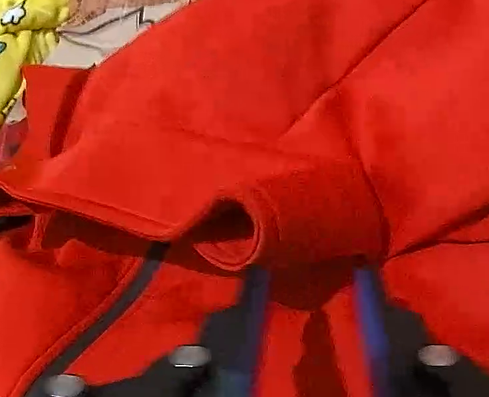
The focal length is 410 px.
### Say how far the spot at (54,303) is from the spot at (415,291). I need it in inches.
6.6 in

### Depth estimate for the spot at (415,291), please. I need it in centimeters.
13.8 cm

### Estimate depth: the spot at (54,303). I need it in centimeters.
18.6 cm

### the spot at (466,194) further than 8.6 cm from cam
yes

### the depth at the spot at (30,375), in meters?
0.155 m

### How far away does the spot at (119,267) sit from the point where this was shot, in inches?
8.4 in

